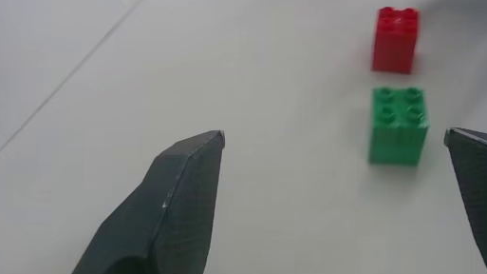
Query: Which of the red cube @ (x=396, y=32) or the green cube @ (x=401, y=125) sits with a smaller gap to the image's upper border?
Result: The red cube
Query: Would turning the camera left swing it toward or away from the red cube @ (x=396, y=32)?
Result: Away from
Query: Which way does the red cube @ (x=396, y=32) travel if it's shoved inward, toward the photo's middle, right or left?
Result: Left
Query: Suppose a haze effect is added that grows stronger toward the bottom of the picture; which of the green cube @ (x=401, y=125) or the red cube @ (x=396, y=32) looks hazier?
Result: The green cube
